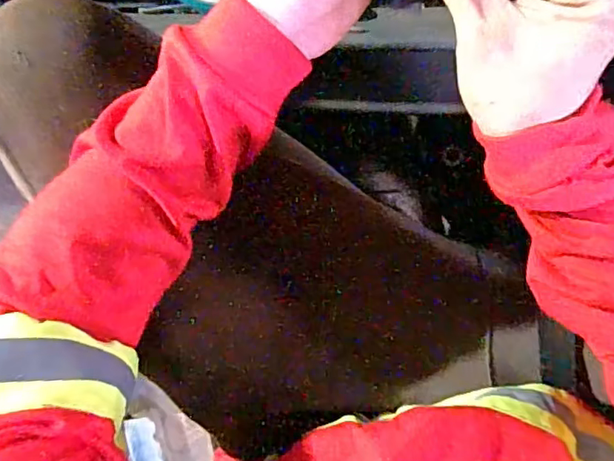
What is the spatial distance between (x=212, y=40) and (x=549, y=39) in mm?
151

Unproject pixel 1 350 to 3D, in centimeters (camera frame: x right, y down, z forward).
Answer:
(-14.6, 5.5, 25.5)

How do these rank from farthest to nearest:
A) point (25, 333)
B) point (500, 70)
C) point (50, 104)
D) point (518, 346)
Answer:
point (518, 346) → point (50, 104) → point (25, 333) → point (500, 70)

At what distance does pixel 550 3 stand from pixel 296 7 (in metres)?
0.11

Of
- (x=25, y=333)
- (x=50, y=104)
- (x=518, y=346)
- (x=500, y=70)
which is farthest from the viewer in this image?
(x=518, y=346)

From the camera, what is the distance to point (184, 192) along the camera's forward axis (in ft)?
0.90

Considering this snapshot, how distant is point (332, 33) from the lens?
0.27 meters

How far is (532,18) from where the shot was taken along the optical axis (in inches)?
8.72

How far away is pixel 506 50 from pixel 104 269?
220 millimetres

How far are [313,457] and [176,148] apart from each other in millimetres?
177

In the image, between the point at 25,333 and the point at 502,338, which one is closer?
the point at 25,333

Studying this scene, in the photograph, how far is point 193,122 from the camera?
259 millimetres

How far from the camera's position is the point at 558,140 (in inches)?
9.69

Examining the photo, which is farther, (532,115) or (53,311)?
(53,311)

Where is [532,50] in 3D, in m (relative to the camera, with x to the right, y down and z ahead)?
(0.095, -0.078, 0.225)

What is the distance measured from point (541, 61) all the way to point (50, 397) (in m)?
0.26

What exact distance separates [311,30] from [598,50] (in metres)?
0.12

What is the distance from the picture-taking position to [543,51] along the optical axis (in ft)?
0.74

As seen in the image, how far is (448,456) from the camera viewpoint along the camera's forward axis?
0.955ft

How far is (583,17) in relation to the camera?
0.703 feet

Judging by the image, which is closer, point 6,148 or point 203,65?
point 203,65

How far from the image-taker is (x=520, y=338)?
385 millimetres

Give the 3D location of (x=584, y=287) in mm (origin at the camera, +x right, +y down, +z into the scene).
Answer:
(143, 26, 299)
